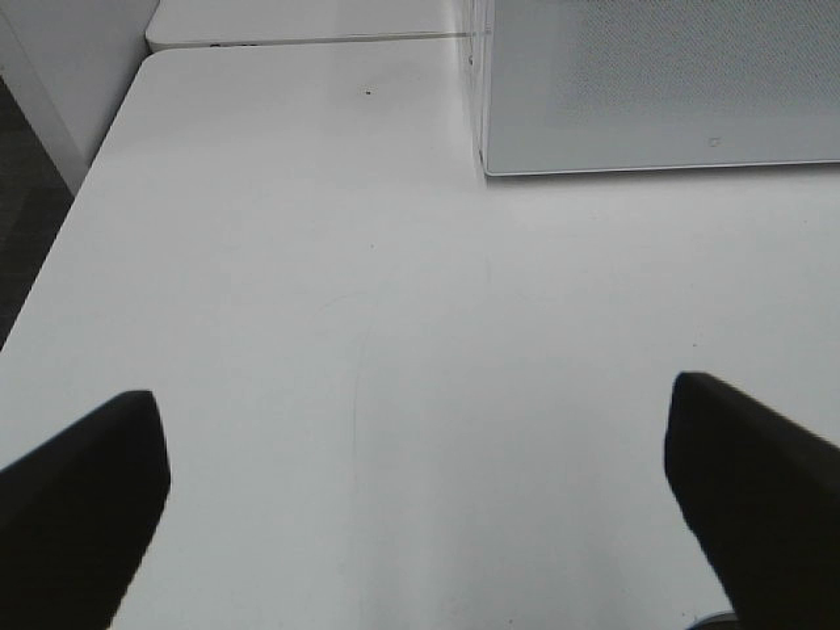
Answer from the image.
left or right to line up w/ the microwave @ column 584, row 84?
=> Right
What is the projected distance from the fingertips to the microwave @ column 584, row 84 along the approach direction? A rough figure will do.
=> 39 cm
